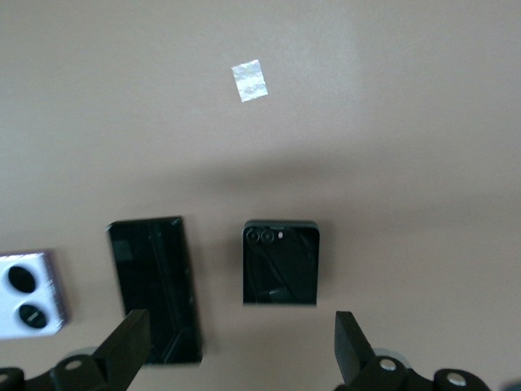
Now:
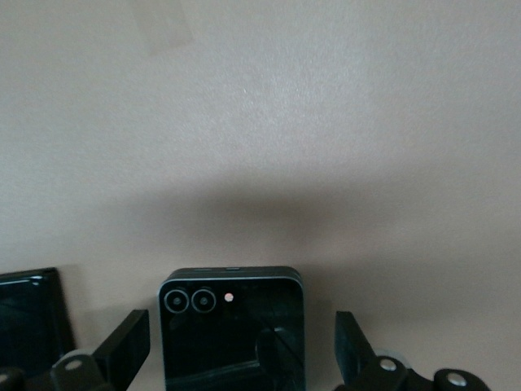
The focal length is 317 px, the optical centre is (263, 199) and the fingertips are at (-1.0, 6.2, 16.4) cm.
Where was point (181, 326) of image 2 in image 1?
[254, 250]
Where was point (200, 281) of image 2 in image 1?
[265, 225]
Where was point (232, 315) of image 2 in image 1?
[282, 244]
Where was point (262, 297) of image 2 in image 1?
[298, 235]
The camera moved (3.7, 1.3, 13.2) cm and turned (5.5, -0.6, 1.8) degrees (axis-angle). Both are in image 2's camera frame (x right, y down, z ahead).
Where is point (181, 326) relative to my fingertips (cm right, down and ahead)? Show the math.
Same point in image 1: (254, 250)
Lens distortion: small
Without the rotation = (254, 250) rotated by (-5.5, 0.6, -1.8) degrees = (259, 282)
Disparity in x = 259 - 181 = 78 px
Pixels from centre = 259 - 263 = -4 px
Depth = (focal length · move right - pixels from centre · move ahead) / disparity = (317 · 3.7 - (-4) · 13.2) / 78 = (1172.9 - (-52.8)) / 78 = 1225.7 / 78 = 15.7 cm
Right of the camera = (x - centre x) · depth / focal length = (181 - 263) · 15.7 / 317 = -4.1 cm
Down from the camera = (y - centre y) · depth / focal length = (326 - 199) · 15.7 / 317 = 6.3 cm
Offset = (right, down, depth) - fingertips = (-4.1, 6.3, 15.7) - (-1.0, 6.2, 16.4) = (-3.1, 0.1, -0.7) cm
Between the fingers? maybe
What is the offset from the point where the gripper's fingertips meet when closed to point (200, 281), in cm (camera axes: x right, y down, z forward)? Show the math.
Same point in image 1: (265, 225)
Lens distortion: small
Without the rotation = (265, 225) rotated by (-5.5, 0.6, -1.8) degrees = (270, 256)
Disparity in x = 270 - 200 = 70 px
Pixels from centre = 270 - 263 = 7 px
Depth = (focal length · move right - pixels from centre · move ahead) / disparity = (317 · 3.7 - 7 · 13.2) / 70 = (1172.9 - 92.4) / 70 = 1080.5 / 70 = 15.4 cm
Right of the camera = (x - centre x) · depth / focal length = (200 - 263) · 15.4 / 317 = -3.1 cm
Down from the camera = (y - centre y) · depth / focal length = (281 - 199) · 15.4 / 317 = 4.0 cm
Offset = (right, down, depth) - fingertips = (-3.1, 4.0, 15.4) - (-1.0, 6.2, 16.4) = (-2.1, -2.2, -1.0) cm
Between the fingers? no
